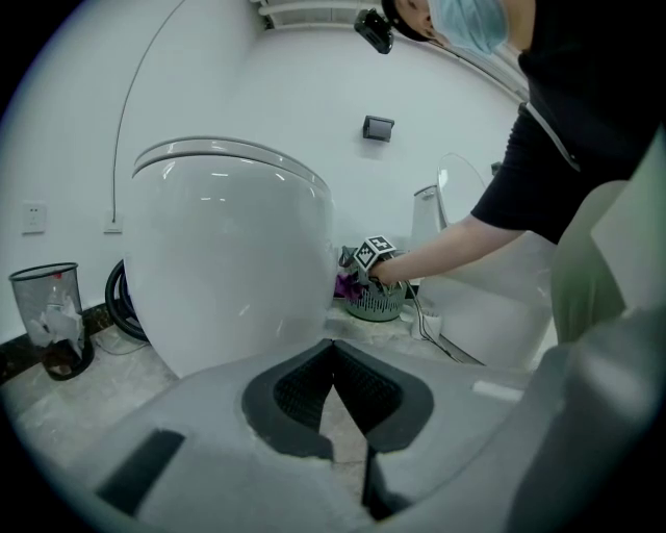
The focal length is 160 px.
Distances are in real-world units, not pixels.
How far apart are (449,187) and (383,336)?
67.4 cm

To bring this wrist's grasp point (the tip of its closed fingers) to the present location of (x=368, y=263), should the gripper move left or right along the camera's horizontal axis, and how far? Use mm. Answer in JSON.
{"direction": "right", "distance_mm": 85}

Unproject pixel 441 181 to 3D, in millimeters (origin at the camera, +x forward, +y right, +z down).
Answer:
(536, 458, -345)

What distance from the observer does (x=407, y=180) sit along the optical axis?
0.864m

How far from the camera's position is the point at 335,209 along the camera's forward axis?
2.907 feet

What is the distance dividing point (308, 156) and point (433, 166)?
0.822 metres

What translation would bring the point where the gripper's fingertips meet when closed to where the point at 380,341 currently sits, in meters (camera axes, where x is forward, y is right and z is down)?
(0.402, 0.163, 0.225)

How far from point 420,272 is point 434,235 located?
0.336 m

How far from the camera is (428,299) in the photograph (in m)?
0.649

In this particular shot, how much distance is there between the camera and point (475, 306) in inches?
15.80

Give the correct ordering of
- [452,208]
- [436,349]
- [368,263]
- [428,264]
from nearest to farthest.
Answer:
[428,264]
[368,263]
[436,349]
[452,208]

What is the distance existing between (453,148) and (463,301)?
1.131 meters

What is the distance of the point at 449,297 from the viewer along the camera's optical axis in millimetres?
527

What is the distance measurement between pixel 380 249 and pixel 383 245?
0.025 meters

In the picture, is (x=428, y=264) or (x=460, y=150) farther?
(x=460, y=150)

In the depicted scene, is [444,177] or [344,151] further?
[344,151]

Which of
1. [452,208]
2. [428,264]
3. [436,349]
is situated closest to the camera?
[428,264]

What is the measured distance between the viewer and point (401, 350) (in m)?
0.462

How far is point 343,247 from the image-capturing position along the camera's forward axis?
0.725 metres

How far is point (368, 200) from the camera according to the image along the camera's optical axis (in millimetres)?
880

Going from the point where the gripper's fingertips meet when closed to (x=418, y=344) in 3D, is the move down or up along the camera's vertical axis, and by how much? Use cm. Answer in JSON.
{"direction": "down", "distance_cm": 23.6}

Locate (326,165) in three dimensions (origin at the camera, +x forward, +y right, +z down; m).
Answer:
(0.845, -0.036, -0.590)

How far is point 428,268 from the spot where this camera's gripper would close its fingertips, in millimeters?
300

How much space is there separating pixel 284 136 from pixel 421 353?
130.4cm

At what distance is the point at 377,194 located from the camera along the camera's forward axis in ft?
2.871

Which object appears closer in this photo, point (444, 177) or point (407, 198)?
point (444, 177)

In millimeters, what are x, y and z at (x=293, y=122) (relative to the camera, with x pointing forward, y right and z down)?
(790, -246, -910)
